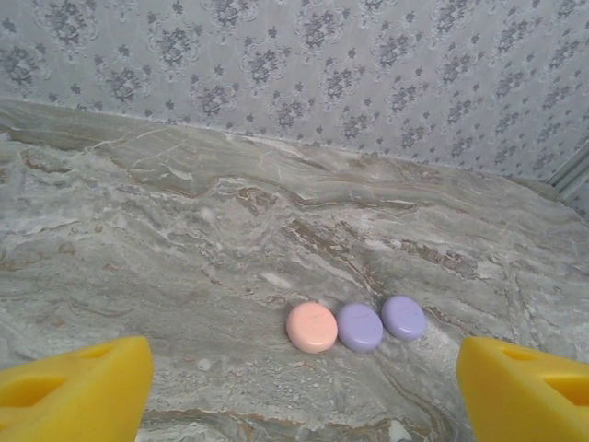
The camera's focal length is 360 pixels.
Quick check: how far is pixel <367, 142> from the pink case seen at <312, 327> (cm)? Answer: 39.2 cm
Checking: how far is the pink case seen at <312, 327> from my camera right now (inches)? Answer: 13.3 in
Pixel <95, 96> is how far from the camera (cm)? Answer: 47.8 cm
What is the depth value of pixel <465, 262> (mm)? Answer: 504 mm
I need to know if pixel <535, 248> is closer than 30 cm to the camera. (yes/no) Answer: no
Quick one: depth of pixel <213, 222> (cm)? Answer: 41.0 cm
